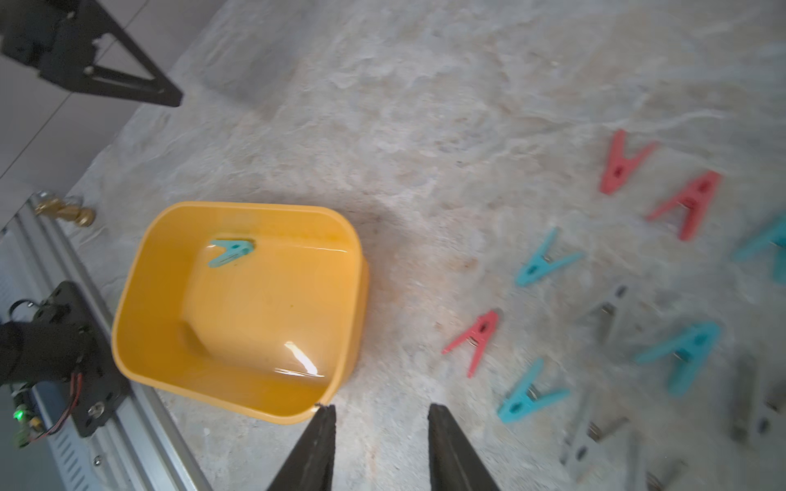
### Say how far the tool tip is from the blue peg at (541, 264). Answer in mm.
roughly 201 millimeters

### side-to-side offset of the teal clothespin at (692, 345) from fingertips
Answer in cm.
22.0 centimeters right

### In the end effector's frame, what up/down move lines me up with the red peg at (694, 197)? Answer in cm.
3.2 centimeters up

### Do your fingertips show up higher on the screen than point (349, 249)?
no

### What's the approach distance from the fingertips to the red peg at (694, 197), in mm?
roughly 152 millimeters

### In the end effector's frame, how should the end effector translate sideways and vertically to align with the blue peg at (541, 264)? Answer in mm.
135 millimeters right and 22 millimeters down

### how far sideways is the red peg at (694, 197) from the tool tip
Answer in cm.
24.3 centimeters right

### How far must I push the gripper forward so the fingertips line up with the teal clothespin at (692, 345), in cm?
roughly 8.9 centimeters

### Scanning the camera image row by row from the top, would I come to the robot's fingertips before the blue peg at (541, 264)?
no

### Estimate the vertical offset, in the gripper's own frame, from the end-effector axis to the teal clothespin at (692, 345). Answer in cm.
5.1 centimeters down

